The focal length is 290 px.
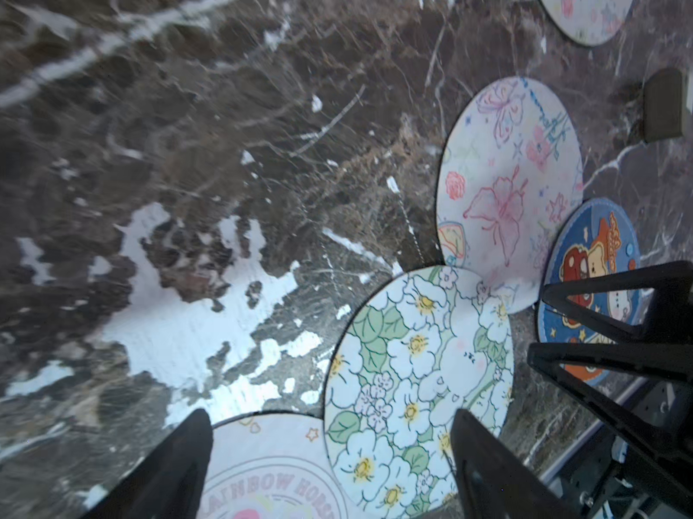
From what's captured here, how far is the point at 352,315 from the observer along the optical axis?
19.3cm

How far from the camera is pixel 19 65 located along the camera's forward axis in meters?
0.11

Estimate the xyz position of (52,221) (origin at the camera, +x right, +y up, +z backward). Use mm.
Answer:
(-131, 16, -122)

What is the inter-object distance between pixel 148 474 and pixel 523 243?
28.4 centimetres

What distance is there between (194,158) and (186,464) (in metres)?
0.13

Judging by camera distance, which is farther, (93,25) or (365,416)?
(365,416)

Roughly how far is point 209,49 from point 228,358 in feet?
0.50

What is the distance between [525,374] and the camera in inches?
10.92

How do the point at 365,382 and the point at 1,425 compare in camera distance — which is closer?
the point at 1,425

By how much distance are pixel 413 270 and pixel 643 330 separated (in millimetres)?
159

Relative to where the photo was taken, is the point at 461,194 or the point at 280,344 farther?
the point at 461,194

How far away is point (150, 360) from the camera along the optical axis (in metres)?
0.14

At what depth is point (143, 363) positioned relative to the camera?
14.2cm

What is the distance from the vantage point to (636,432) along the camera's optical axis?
0.16 m

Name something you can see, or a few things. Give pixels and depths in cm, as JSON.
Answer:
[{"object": "Rainbow Horse coaster", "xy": [279, 475], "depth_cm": 17.7}]

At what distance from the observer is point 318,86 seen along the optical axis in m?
0.17

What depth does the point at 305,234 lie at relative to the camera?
0.572ft

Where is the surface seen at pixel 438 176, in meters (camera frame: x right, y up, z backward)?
(0.066, 0.056, -0.216)
